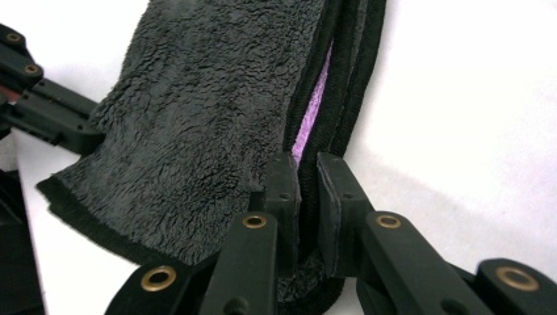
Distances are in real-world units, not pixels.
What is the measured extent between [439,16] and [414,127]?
6.6cm

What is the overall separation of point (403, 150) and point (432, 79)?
0.038 metres

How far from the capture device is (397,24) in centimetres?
14.7

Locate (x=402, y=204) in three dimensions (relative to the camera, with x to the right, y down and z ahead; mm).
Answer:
(48, 18, 109)

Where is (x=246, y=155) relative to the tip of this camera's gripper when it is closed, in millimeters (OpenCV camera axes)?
(-23, -7, 17)

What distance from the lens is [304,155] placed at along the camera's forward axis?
0.361ft

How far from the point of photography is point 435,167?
0.365ft

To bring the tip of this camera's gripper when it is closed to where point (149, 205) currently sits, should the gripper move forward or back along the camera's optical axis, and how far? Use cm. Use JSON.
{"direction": "forward", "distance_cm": 2.0}

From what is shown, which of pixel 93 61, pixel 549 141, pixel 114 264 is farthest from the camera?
pixel 93 61

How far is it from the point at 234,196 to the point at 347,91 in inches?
2.48

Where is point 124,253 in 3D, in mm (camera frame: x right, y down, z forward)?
(-67, 42, 124)

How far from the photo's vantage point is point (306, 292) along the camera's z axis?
92 millimetres

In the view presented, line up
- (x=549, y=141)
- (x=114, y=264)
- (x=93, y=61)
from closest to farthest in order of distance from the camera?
(x=549, y=141) → (x=114, y=264) → (x=93, y=61)

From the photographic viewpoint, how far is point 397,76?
0.134 meters

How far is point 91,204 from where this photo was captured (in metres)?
0.147

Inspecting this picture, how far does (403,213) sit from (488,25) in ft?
0.323

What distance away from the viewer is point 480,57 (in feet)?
0.411

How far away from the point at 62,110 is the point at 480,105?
0.667 feet

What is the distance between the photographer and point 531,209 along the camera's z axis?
0.314 ft

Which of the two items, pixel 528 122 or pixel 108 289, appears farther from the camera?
pixel 108 289

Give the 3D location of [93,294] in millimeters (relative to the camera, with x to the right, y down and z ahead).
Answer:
(-89, 66, 136)

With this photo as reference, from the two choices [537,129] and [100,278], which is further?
[100,278]

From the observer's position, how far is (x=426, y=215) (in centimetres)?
10.5

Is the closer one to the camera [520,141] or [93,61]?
[520,141]

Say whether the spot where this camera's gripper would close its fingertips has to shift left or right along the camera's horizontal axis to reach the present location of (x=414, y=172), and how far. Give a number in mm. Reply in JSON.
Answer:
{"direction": "right", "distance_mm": 45}

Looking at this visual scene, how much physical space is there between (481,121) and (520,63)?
0.032 metres

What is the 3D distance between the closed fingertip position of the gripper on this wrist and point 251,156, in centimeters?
2.7
